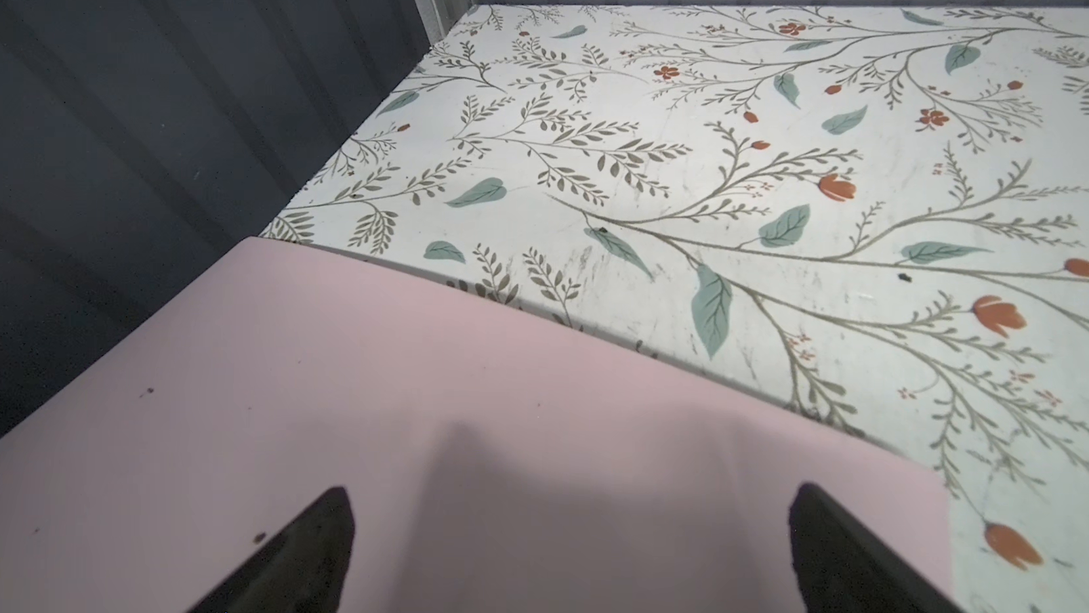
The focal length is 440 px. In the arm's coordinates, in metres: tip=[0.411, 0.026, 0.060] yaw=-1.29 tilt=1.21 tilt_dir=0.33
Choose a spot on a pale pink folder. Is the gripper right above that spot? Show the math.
Pale pink folder: pixel (571, 489)
Where the gripper would land: (585, 556)
Error right in the picture: about -0.004 m
Error up in the picture: about 0.017 m
Picture right, in the arm's axes = (cos(yaw), sin(yaw)) = (cos(-1.29), sin(-1.29)) = (0.277, -0.961)
Picture up, in the arm's axes = (-sin(yaw), cos(yaw)) = (0.961, 0.277)
Move = error right * picture right + error up * picture up = -0.004 * (0.277, -0.961) + 0.017 * (0.961, 0.277) = (0.015, 0.009) m
New position = tip + move = (0.411, 0.026) + (0.015, 0.009) = (0.426, 0.035) m
Distance to move = sqrt(0.015^2 + 0.009^2) = 0.017 m
Lined up (within 0.02 m)? 0.017 < 0.02, so yes
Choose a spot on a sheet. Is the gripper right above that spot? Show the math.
Sheet: pixel (864, 210)
Where the gripper would land: (585, 556)
Error right in the picture: about 0.128 m
Error up in the picture: about 0.119 m
Picture right, in the arm's axes = (cos(yaw), sin(yaw)) = (cos(-1.29), sin(-1.29)) = (0.277, -0.961)
Picture up, in the arm's axes = (-sin(yaw), cos(yaw)) = (0.961, 0.277)
Move = error right * picture right + error up * picture up = 0.128 * (0.277, -0.961) + 0.119 * (0.961, 0.277) = (0.150, -0.090) m
New position = tip + move = (0.411, 0.026) + (0.150, -0.090) = (0.561, -0.064) m
Distance to move = sqrt(0.150^2 + (-0.090)^2) = 0.175 m
Lined up (within 0.02 m)? 0.175 >= 0.02, so no
